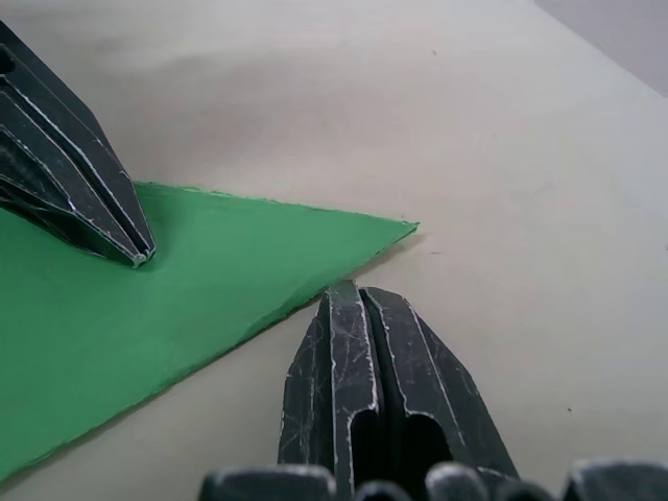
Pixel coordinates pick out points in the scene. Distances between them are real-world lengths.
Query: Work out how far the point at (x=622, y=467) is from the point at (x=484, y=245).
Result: Best guess: 8.5 cm.
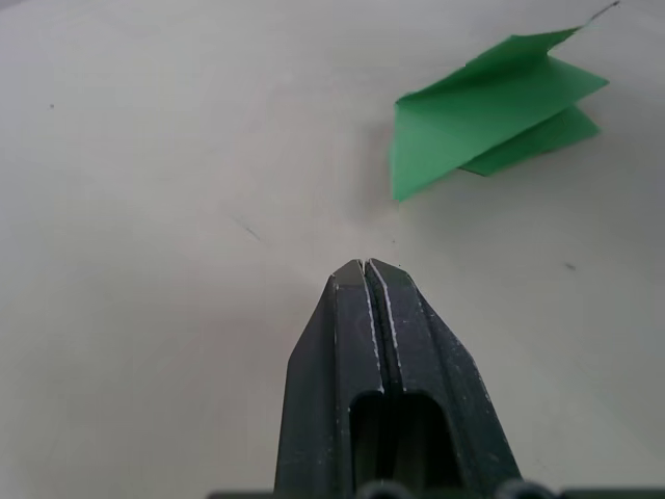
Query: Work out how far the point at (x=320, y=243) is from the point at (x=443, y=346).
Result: Best guess: 10.5 cm.
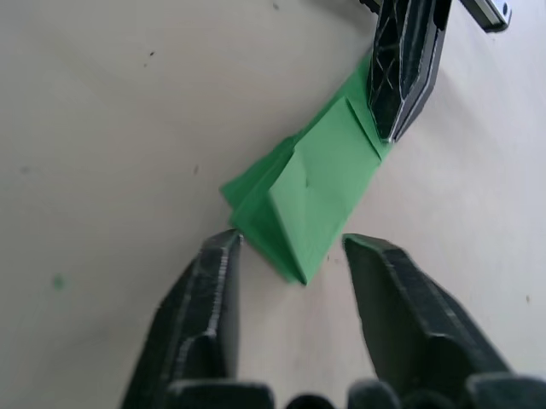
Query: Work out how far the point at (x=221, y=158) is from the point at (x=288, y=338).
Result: Best guess: 6.8 cm.
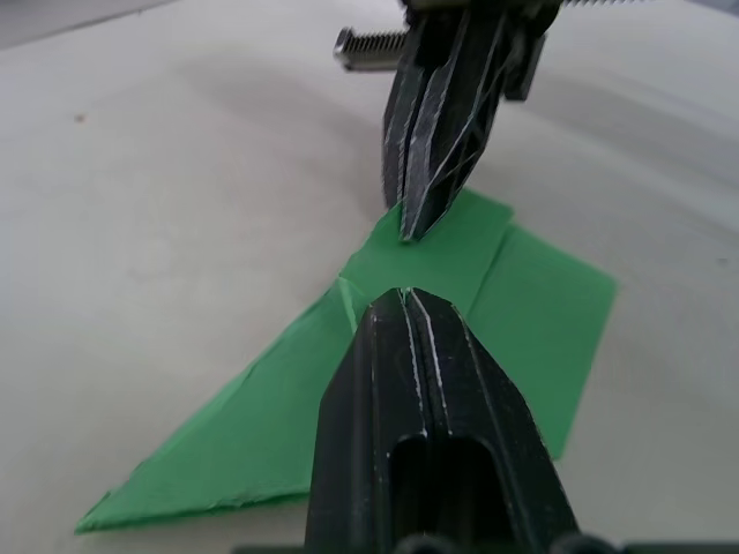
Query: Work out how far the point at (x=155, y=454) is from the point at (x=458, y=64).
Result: Best guess: 12.6 cm.
